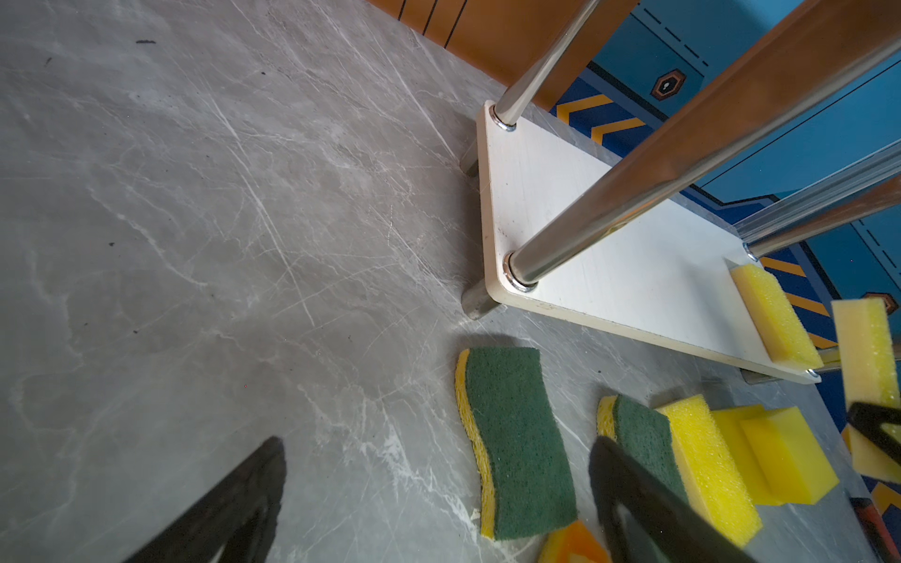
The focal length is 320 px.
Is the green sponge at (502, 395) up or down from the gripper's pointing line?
It's down in the gripper's frame.
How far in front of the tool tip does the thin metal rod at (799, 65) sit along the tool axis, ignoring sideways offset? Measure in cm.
Roughly 6.1 cm.
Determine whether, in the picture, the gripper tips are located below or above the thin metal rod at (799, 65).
In the picture, the gripper tips are below the thin metal rod at (799, 65).
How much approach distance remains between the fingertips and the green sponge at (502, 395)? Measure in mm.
Close to 104 mm.
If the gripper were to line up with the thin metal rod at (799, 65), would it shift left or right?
It's right for the thin metal rod at (799, 65).
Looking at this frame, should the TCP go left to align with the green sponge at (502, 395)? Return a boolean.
false
